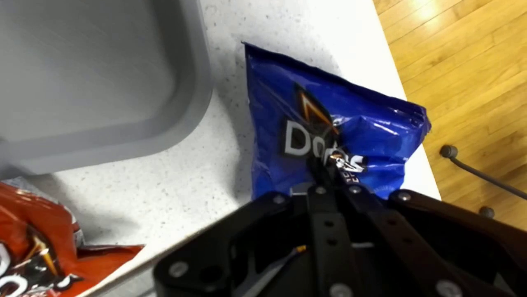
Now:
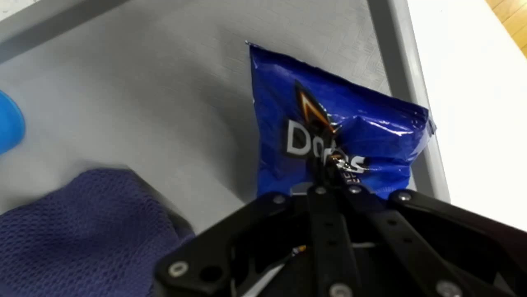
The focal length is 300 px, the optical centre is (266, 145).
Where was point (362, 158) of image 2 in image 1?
moved
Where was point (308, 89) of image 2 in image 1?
moved
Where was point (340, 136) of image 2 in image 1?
moved
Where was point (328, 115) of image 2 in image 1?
moved
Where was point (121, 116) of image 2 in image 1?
out of view
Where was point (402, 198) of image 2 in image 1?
on the gripper
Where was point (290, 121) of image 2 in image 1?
moved
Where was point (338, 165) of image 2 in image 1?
moved
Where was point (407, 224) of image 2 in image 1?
on the gripper
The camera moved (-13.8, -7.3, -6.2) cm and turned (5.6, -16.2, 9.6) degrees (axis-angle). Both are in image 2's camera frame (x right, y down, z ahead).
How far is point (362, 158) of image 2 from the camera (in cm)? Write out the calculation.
Match in image 1: it moved, so can't triangulate
Depth: about 15.8 cm
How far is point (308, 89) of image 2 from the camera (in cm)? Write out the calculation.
Match in image 1: it moved, so can't triangulate
Depth: about 15.2 cm
